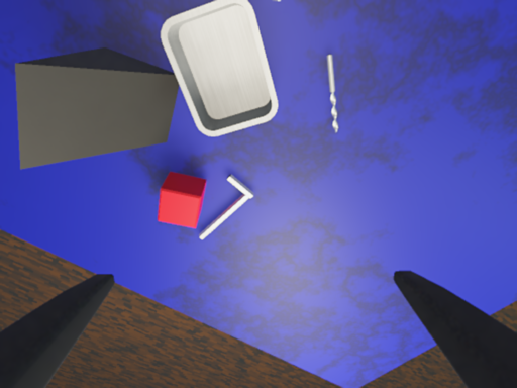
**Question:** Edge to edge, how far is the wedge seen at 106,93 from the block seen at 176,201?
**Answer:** About 2.8cm.

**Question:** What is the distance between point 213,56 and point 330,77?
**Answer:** About 9.1cm.

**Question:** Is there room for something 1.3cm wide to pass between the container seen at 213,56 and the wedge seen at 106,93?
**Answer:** Nope.

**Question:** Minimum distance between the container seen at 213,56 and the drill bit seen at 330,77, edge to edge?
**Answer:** About 4.3cm.

